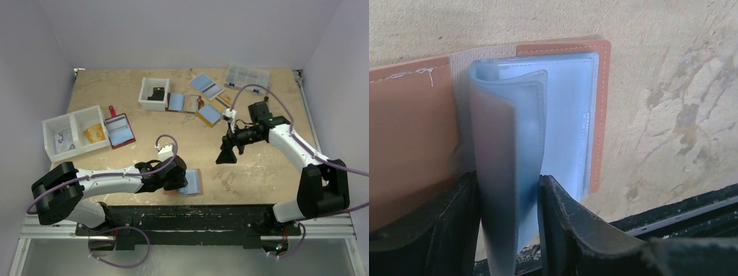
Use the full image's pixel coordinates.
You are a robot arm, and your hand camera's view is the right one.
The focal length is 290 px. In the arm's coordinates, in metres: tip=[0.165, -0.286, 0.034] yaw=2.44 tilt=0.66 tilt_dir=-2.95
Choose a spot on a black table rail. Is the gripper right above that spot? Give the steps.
Black table rail: pixel (707, 217)
Where the gripper would land: (509, 179)
Error right in the image ≈ 0.241 m
Error up in the image ≈ -0.117 m
Image right, in the arm's axes = (cos(yaw), sin(yaw)) = (cos(2.44), sin(2.44)) = (-0.764, 0.645)
Image up, in the arm's axes = (-sin(yaw), cos(yaw)) = (-0.645, -0.764)
Move = error right * image right + error up * image up = 0.241 * (-0.764, 0.645) + (-0.117) * (-0.645, -0.764) = (-0.109, 0.245) m
Target = tip + move = (0.165, -0.286) + (-0.109, 0.245) = (0.056, -0.041) m
Distance to move = sqrt((-0.109)^2 + 0.245^2) = 0.268 m
Lined up (within 0.02 m)? 0.268 >= 0.02, so no
